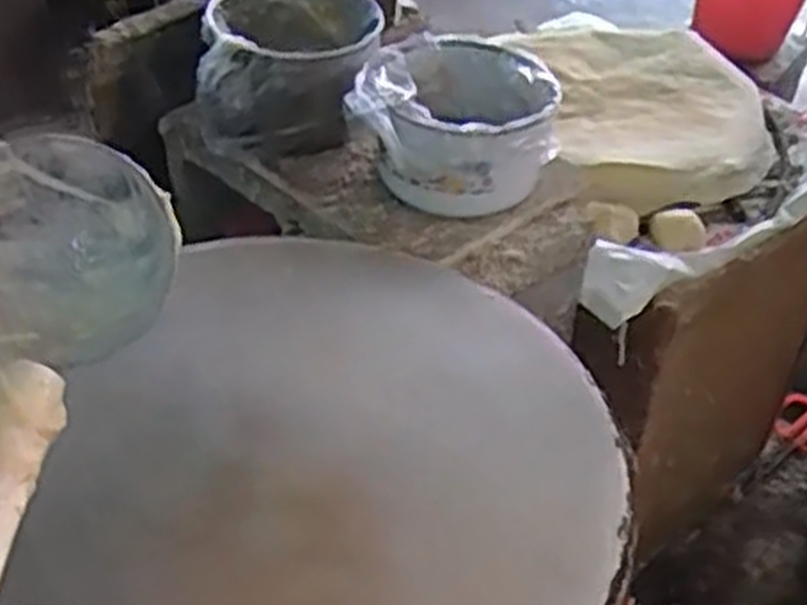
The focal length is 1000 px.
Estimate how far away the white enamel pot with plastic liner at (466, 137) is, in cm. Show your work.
Endpoints: (344, 106), (560, 106)
Actual span ~ 17.8 cm
Span in pixels = 560 - 344 = 216 px
Depth = focal length * actual span / span in pixels = 1000 * 17.8 / 216 = 82.4 cm
